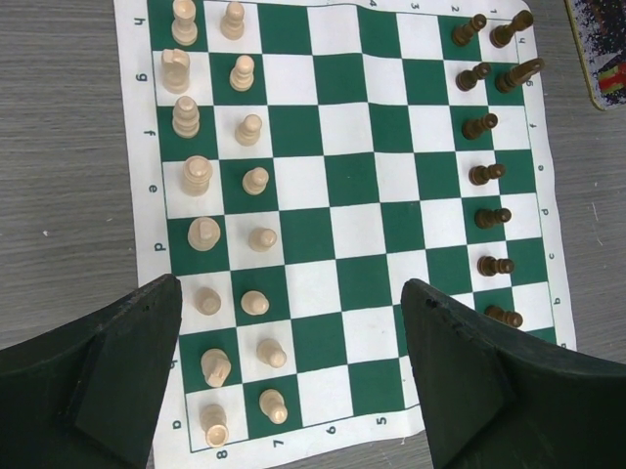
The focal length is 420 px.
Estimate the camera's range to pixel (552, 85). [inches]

Approx. 14.7in

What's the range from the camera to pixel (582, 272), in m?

Approx. 0.368m

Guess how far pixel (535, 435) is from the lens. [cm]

Approx. 6.7cm

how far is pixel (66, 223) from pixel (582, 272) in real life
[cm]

Approx. 40.0cm

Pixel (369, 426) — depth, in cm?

Approx. 29.7cm

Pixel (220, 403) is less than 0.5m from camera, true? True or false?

True

